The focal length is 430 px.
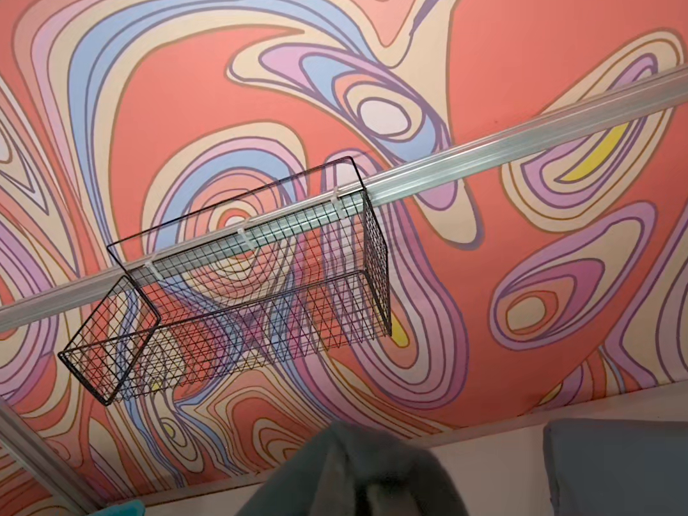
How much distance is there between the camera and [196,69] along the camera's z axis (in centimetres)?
52.6

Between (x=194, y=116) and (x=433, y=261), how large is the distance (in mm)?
379

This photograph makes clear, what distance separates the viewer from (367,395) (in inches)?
30.23

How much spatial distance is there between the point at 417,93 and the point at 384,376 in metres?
0.440

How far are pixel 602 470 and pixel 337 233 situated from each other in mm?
417

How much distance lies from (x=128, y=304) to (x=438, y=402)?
53.7cm

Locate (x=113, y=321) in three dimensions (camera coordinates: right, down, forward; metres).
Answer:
(-0.381, 0.096, 0.738)

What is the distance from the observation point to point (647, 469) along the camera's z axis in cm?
48.4

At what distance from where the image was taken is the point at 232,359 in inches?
29.86

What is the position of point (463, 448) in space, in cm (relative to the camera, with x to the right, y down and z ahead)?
(19.5, 28.8, 72.6)

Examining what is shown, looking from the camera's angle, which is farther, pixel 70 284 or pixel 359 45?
pixel 70 284

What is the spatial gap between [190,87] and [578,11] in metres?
0.468

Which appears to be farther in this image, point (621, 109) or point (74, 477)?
point (74, 477)

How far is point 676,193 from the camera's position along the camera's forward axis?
0.535 m

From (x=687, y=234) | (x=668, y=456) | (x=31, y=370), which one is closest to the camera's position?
(x=668, y=456)

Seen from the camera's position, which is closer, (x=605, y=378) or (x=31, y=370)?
(x=605, y=378)

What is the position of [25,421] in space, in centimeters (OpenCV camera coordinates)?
(-61.7, 29.3, 88.4)

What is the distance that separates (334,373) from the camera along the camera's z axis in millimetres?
753

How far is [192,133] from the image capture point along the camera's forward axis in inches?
22.41

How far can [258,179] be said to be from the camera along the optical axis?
0.595 metres

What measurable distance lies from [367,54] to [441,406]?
0.552 metres

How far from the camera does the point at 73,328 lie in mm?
752

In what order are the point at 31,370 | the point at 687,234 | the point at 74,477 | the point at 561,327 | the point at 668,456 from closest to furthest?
the point at 668,456 → the point at 687,234 → the point at 561,327 → the point at 31,370 → the point at 74,477
